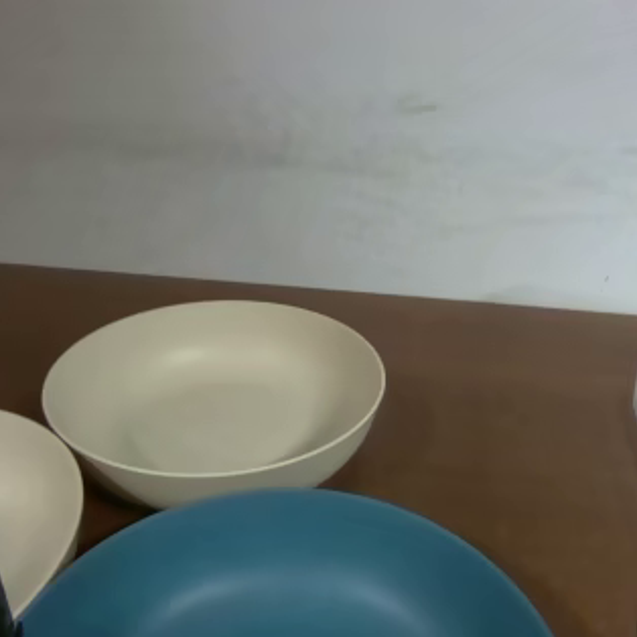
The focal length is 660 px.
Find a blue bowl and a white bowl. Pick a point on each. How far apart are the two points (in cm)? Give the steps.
Blue bowl: pixel (285, 609), depth ≈ 29.3 cm
White bowl: pixel (214, 398), depth ≈ 45.7 cm
Difference in the image plane ≈ 10.6 cm
Depth difference = 45.7 − 29.3 = 16.4 cm
Distance = √(difference in the image plane² + depth difference²) = √(10.6² + 16.4²) = 19.5 cm
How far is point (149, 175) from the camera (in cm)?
61.2
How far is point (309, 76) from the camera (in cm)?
54.7
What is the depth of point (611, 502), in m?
0.377
